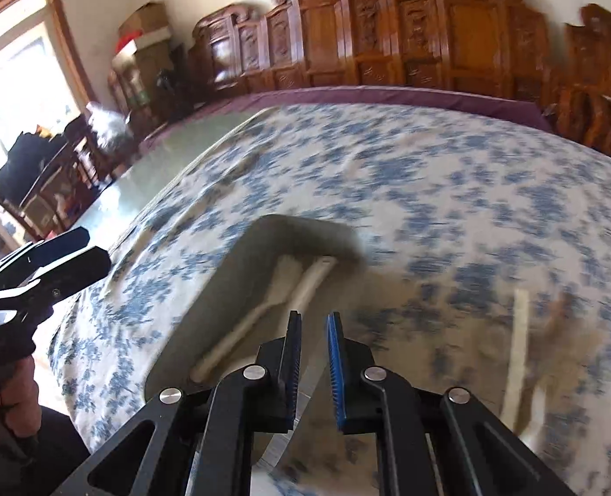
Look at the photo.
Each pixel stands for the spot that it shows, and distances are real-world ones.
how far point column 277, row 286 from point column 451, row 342 ~0.168 m.
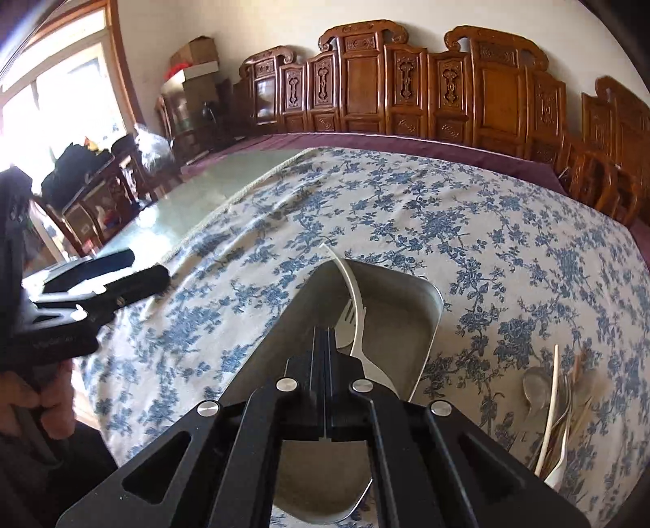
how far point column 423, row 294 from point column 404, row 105 ~1.191 m.
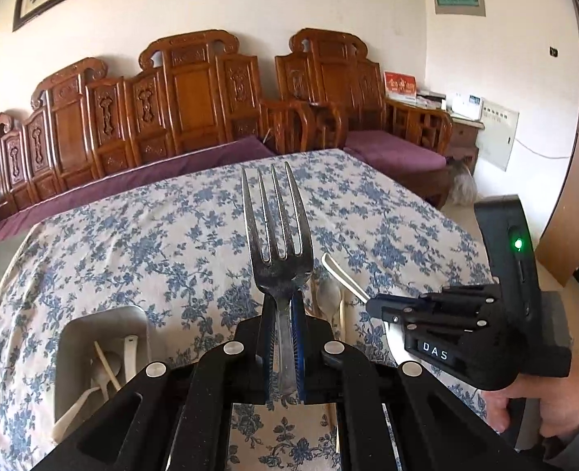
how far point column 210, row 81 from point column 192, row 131 ~0.279 m.
